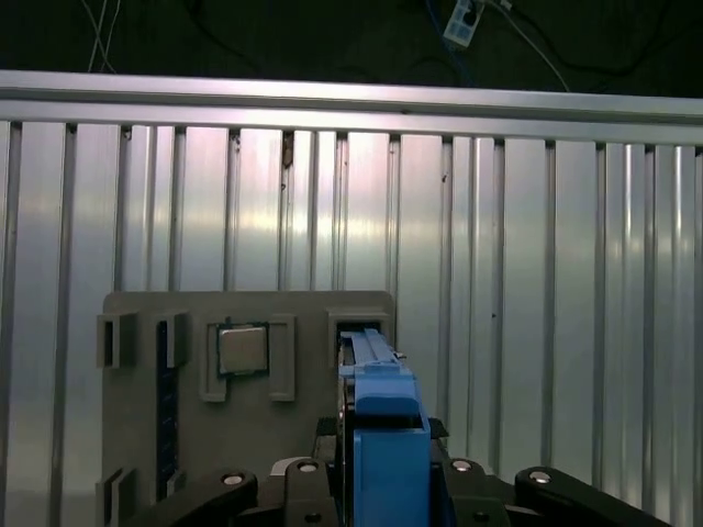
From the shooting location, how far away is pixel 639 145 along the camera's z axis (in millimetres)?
334

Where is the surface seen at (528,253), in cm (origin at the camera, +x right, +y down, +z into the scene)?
(13.6, -1.2, 33.0)

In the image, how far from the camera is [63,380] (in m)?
0.315

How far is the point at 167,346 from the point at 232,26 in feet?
3.723

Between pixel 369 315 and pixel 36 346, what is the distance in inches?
9.57

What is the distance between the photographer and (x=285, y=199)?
326 millimetres

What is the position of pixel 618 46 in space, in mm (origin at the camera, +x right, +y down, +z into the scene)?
(765, -629, 1220)

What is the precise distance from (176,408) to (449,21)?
4.046 feet

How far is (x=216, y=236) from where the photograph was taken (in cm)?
32.0

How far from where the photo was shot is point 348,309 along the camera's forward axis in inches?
11.98

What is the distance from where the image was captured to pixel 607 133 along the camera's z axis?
331mm

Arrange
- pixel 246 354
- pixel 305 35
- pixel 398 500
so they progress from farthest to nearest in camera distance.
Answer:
pixel 305 35, pixel 246 354, pixel 398 500

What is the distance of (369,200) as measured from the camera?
1.069 ft

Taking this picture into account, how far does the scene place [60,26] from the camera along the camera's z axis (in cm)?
114.6

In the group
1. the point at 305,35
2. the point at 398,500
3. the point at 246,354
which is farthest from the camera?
the point at 305,35

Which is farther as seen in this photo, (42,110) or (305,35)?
(305,35)

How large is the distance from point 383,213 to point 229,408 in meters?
0.180

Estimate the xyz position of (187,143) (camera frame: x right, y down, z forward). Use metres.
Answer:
(-0.120, -0.093, 0.321)

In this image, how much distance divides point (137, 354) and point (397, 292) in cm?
19.1

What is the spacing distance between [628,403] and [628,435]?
0.079ft

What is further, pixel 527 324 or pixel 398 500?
pixel 527 324

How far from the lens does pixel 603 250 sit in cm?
33.3
